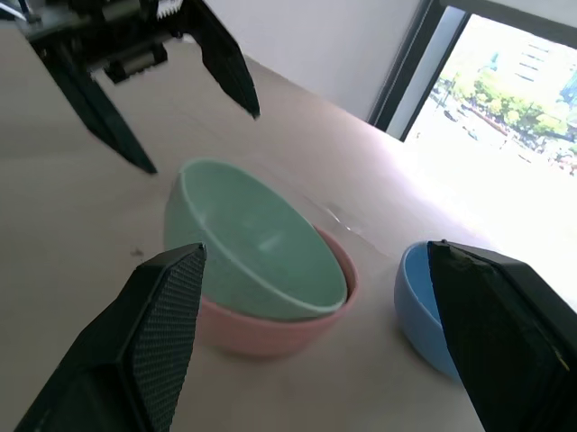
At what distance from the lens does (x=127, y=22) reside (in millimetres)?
187

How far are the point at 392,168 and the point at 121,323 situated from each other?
22.62 inches

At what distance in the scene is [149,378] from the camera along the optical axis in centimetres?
6.2

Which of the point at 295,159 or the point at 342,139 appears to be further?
the point at 342,139

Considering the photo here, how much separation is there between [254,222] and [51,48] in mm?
162

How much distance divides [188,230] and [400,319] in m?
0.183

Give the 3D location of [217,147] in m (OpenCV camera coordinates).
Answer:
(-0.083, -0.087, 0.444)

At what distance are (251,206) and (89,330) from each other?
0.211 meters

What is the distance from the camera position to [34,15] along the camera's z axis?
15.8 cm

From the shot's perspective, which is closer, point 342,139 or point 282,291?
point 282,291

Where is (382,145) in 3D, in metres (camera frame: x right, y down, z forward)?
(0.190, -0.137, 0.681)

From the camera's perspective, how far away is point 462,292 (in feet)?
0.263

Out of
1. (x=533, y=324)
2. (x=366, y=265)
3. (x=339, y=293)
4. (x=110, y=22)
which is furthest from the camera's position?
(x=366, y=265)

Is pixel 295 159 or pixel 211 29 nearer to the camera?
pixel 211 29

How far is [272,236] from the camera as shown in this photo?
27.6 cm

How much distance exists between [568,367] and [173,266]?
0.239 feet

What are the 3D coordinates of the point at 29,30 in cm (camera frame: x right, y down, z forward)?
(-11.4, -8.3, 15.6)

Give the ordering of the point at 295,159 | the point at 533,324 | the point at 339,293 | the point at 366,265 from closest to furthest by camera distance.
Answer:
the point at 533,324
the point at 339,293
the point at 366,265
the point at 295,159

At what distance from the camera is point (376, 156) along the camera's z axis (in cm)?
61.4

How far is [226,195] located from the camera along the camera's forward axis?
256 mm

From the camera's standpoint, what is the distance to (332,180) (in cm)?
47.6

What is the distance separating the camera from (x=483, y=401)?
7.2 centimetres

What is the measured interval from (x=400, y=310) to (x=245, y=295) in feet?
0.483
